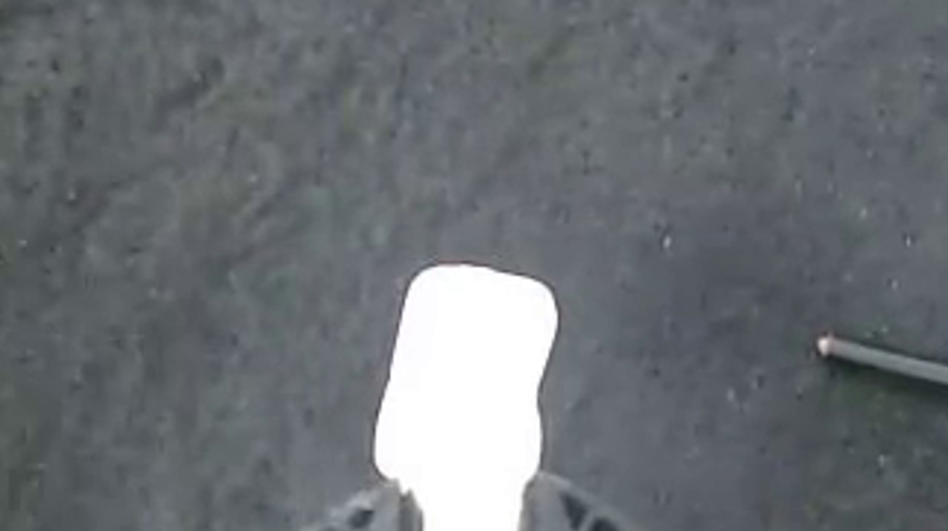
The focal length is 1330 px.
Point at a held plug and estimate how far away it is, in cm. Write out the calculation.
Location: (462, 382)
Opposite edges: (373, 452), (536, 472)
Size in the image = sqrt((536 - 373)**2 + (472 - 452)**2) = 164 px
Physical size ~ 1.7 cm
Distance from the camera = focal length * physical size / size in the image = 1330 * 1.7 / 164 = 13.8 cm
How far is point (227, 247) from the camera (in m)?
0.18
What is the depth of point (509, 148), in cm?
18.2
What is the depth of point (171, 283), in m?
0.18
